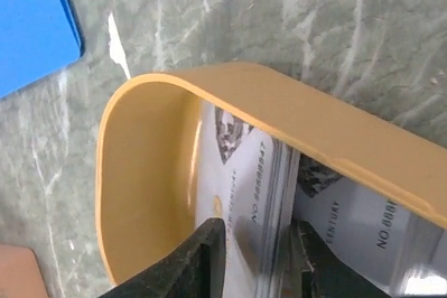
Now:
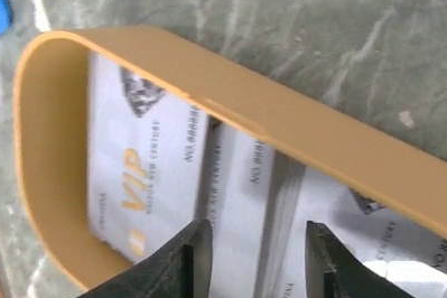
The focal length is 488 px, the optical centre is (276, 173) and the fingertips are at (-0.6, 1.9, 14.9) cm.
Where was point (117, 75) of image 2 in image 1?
[213, 120]
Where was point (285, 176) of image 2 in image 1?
[418, 241]
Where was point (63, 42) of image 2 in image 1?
[161, 85]
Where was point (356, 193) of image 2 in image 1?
out of view
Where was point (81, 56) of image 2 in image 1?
[180, 100]
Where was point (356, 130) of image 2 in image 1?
out of view
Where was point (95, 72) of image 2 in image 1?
[196, 117]
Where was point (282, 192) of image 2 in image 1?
[413, 258]
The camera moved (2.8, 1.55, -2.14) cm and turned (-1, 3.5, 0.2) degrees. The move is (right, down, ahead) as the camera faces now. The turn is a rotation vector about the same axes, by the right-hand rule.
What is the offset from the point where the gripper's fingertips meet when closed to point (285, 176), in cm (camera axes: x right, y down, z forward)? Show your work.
Same point in image 1: (418, 241)
Lens distortion: small
With the camera's turn undone = (418, 241) rotated by (1, -3.5, -0.2) degrees = (386, 231)
Parallax in x = 386 - 285 = 101 px
Pixels from centre = 386 - 276 = 110 px
Depth = (focal length × move right - pixels from centre × move ahead) / parallax = (488 × 2.8 - 110 × (-2.14)) / 101 = (1366.4 - (-235.4)) / 101 = 1601.8 / 101 = 15.9 cm
Right of the camera = (x - centre x) × depth / focal length = (285 - 276) × 15.9 / 488 = 0.3 cm
Down from the camera = (y - centre y) × depth / focal length = (176 - 173) × 15.9 / 488 = 0.1 cm
Offset = (right, down, depth) - fingertips = (0.3, 0.1, 15.9) - (-0.6, 1.9, 14.9) = (0.9, -1.8, 1.0) cm
Between the fingers? no
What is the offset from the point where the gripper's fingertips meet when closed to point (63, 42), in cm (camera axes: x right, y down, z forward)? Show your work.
Same point in image 1: (161, 85)
Lens distortion: small
With the camera's turn undone = (161, 85) rotated by (1, -3.5, -0.2) degrees = (128, 75)
Parallax in x = 128 - 63 = 65 px
Pixels from centre = 128 - 276 = -148 px
Depth = (focal length × move right - pixels from centre × move ahead) / parallax = (488 × 2.8 - (-148) × (-2.14)) / 65 = (1366.4 - 316.72) / 65 = 1049.68 / 65 = 16.1 cm
Right of the camera = (x - centre x) × depth / focal length = (63 - 276) × 16.1 / 488 = -7.0 cm
Down from the camera = (y - centre y) × depth / focal length = (42 - 173) × 16.1 / 488 = -4.3 cm
Offset = (right, down, depth) - fingertips = (-7.0, -4.3, 16.1) - (-0.6, 1.9, 14.9) = (-6.4, -6.2, 1.2) cm
Between the fingers? no
